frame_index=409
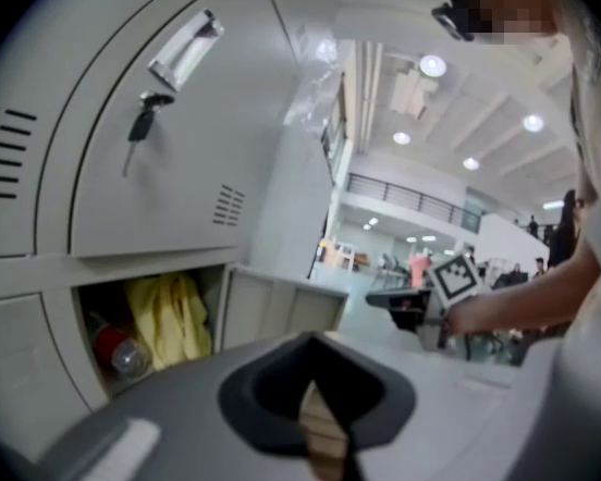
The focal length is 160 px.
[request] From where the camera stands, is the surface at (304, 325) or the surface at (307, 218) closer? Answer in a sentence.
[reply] For the surface at (304, 325) versus the surface at (307, 218), closer to the camera is the surface at (304, 325).
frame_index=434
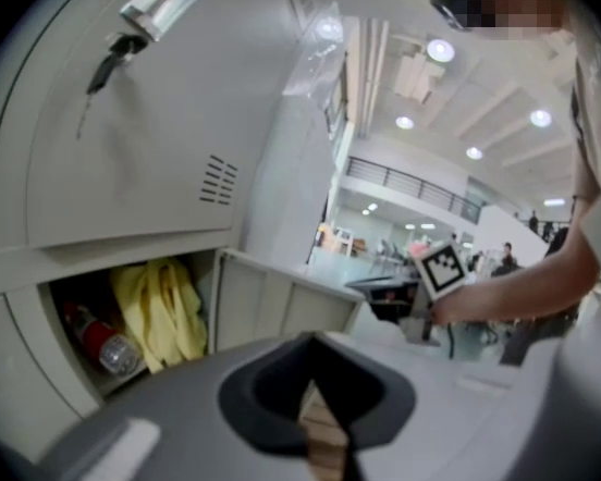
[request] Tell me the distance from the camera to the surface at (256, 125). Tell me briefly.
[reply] The depth at the surface at (256, 125) is 24.4 cm.
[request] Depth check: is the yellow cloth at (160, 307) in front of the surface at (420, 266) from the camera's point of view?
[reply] No.
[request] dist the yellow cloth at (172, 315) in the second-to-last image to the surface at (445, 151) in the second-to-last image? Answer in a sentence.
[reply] Measured point to point, the yellow cloth at (172, 315) in the second-to-last image and the surface at (445, 151) in the second-to-last image are 732.3 cm apart.
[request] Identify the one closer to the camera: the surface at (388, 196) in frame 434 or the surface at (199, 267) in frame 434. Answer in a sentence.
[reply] Of the surface at (388, 196) in frame 434 and the surface at (199, 267) in frame 434, the shallower in depth is the surface at (199, 267) in frame 434.
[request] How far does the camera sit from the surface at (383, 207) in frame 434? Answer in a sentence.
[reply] Along the camera's viewing axis, the surface at (383, 207) in frame 434 is 570.8 cm out.
